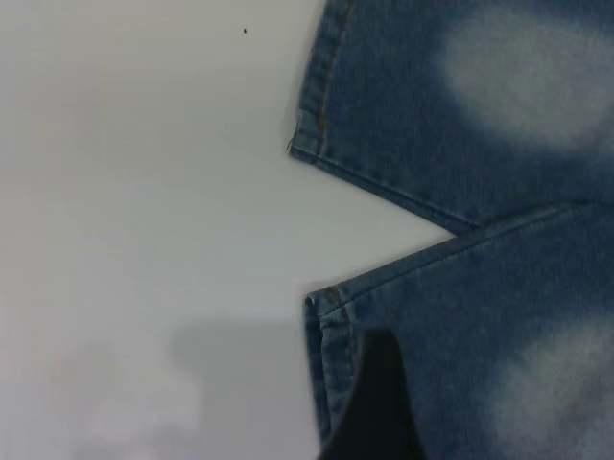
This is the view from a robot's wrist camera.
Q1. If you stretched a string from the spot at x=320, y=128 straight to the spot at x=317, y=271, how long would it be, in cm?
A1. 9.1

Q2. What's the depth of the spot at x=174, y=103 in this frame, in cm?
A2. 38.3

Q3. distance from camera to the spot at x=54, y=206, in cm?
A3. 34.9

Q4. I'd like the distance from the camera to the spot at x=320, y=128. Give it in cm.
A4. 36.9

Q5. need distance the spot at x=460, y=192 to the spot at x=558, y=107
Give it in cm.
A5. 8.9

